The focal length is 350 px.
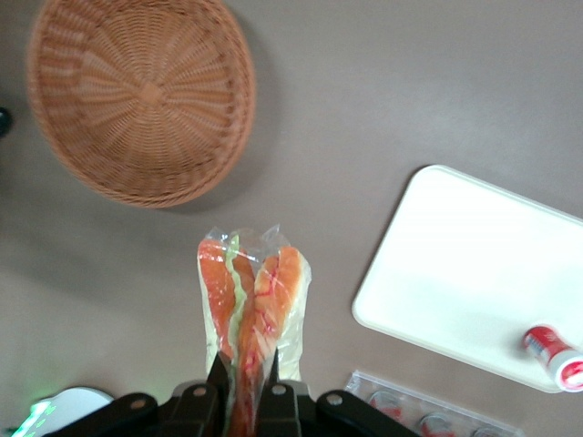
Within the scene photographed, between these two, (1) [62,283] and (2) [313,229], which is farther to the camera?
(1) [62,283]

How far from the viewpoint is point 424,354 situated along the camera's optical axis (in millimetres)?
566

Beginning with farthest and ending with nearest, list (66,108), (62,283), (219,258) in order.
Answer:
(62,283) → (66,108) → (219,258)

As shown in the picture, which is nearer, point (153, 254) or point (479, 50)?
point (479, 50)

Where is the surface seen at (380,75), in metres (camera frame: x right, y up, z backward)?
(0.114, 0.195, -0.464)

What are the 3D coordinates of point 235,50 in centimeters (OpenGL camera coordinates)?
(-7.0, 20.5, -41.8)

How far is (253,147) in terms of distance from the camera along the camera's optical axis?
0.50m

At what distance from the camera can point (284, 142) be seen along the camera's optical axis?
49.4cm

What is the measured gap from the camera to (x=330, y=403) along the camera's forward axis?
105 mm

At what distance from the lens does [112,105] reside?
48.3 cm

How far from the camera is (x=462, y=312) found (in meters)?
0.54

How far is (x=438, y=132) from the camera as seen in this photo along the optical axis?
0.48m

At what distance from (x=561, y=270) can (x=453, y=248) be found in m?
0.16

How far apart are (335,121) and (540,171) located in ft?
0.95

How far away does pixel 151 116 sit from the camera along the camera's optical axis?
1.586 ft

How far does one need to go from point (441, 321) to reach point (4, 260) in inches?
27.96

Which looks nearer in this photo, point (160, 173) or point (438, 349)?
point (160, 173)

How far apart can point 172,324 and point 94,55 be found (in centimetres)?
41.4

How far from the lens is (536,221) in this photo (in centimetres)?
49.6

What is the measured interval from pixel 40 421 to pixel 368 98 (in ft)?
2.54

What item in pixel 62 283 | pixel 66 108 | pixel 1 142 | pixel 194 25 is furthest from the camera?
pixel 62 283

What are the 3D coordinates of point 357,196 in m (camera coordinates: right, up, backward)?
(0.091, 0.038, -0.508)

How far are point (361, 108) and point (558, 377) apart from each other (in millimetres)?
442
